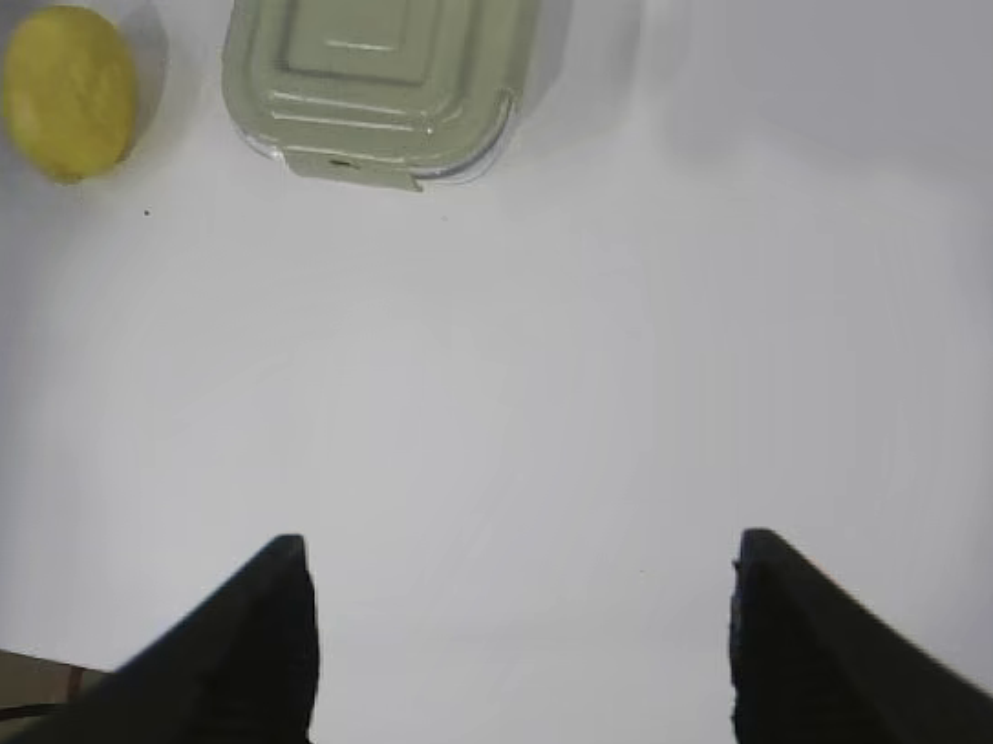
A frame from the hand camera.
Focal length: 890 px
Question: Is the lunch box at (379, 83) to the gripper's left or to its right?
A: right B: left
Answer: B: left

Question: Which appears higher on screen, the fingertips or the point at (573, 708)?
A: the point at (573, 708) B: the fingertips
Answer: B: the fingertips

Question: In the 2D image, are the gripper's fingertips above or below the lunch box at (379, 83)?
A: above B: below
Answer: B: below

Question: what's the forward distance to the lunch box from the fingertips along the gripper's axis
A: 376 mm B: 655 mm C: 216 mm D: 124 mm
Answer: C: 216 mm

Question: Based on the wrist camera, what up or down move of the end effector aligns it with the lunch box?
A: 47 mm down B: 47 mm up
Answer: B: 47 mm up

